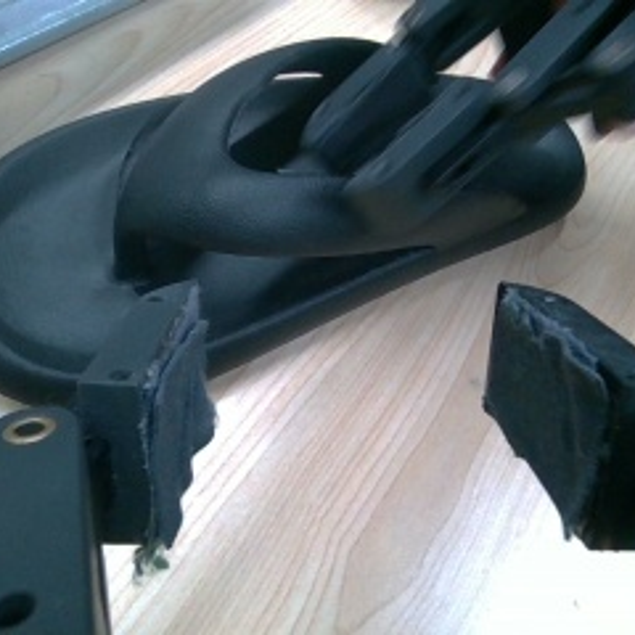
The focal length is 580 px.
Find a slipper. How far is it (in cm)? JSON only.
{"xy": [168, 191], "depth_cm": 16.7}
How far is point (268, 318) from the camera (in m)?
0.194
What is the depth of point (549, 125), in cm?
14.2
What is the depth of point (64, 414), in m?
0.074
